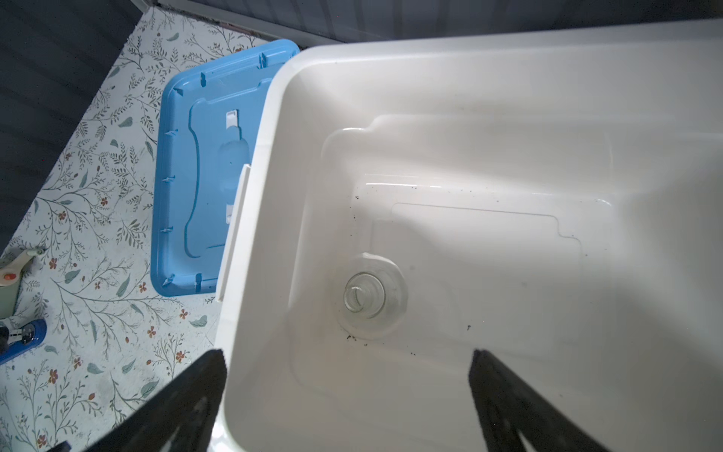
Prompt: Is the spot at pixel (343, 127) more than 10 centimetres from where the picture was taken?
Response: yes

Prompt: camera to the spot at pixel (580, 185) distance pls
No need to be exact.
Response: around 26 centimetres

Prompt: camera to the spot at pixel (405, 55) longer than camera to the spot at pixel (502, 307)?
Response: no

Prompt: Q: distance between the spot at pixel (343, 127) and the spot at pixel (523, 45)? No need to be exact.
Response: around 13 centimetres

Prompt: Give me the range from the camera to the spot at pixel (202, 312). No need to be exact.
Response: around 34 centimetres

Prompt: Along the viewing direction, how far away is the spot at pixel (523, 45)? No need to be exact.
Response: around 14 centimetres

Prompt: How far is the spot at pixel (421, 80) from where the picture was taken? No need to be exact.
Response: around 17 centimetres

